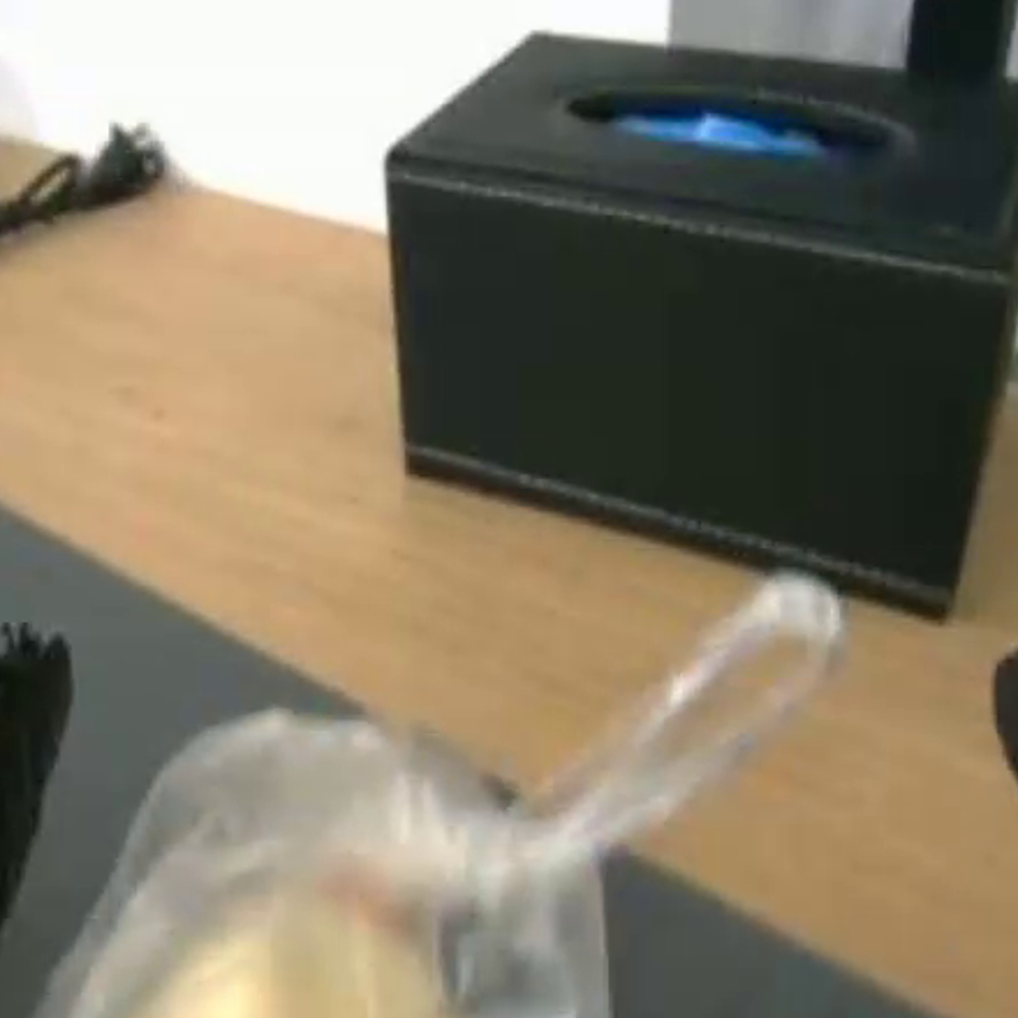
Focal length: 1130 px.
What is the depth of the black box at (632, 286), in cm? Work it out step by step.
Actual span ~ 19.7 cm
Endpoints: (392, 243), (1009, 355)
Apparent span = sqrt((1009 - 392)**2 + (355 - 243)**2) = 627 px
Distance = focal length * actual span / apparent span = 1130 * 19.7 / 627 = 35.5 cm
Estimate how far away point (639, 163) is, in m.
0.362
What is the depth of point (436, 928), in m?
0.213
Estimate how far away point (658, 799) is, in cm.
29.9
